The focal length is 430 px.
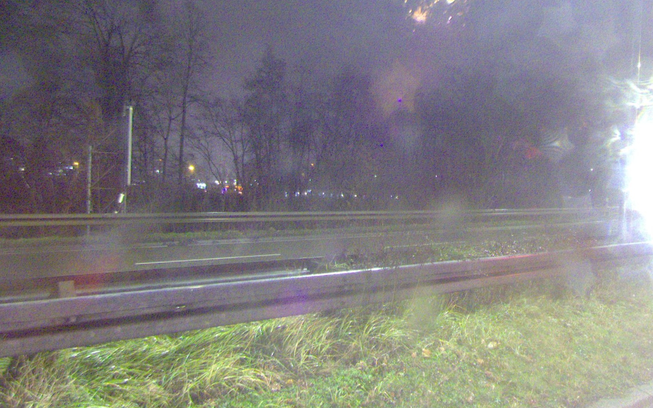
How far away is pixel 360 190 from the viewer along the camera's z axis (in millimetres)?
21627

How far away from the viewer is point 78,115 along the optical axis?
49.7ft

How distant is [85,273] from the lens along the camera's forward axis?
12259mm

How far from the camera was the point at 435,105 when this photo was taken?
53794 millimetres

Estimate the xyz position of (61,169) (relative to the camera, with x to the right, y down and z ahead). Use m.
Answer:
(-8.87, -1.15, 15.10)

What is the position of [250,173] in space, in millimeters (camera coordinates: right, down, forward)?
(-3092, -1234, 17848)

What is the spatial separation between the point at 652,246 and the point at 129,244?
1180cm

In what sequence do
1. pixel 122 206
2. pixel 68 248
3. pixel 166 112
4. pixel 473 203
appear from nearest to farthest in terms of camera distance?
pixel 68 248
pixel 122 206
pixel 473 203
pixel 166 112

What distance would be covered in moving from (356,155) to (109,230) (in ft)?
40.7

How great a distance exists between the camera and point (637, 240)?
566 cm

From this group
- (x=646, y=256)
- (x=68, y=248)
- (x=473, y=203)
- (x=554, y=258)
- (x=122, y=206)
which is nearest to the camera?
(x=554, y=258)

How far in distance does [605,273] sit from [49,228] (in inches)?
562

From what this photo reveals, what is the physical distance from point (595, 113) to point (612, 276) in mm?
34859

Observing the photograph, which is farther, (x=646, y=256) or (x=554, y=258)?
(x=646, y=256)

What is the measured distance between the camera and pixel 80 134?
509 inches

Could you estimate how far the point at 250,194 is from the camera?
17.6 meters

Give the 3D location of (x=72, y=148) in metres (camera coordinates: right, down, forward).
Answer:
(-7.39, -1.58, 13.05)

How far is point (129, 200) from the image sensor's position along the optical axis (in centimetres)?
1320

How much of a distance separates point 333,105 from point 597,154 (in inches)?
935

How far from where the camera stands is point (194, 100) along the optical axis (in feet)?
140

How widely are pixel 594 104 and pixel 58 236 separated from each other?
130ft

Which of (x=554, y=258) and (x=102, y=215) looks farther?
(x=102, y=215)

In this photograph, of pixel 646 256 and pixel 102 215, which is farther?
pixel 102 215
